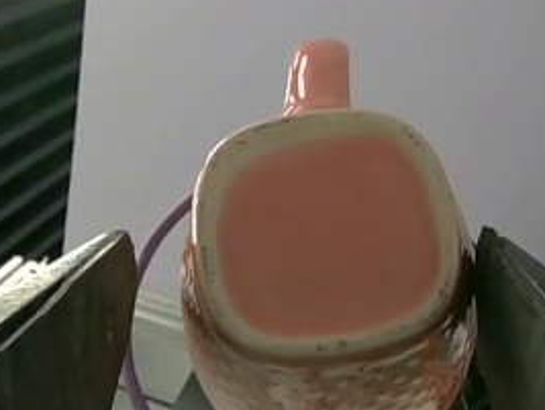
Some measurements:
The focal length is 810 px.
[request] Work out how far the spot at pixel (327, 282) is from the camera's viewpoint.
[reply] 13.1 centimeters
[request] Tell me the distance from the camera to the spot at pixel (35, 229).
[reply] 374.9 centimeters
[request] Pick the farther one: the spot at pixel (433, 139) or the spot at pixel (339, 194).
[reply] the spot at pixel (433, 139)
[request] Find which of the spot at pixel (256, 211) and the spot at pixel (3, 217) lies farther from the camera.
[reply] the spot at pixel (3, 217)
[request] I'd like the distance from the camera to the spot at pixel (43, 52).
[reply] 332.6 centimeters
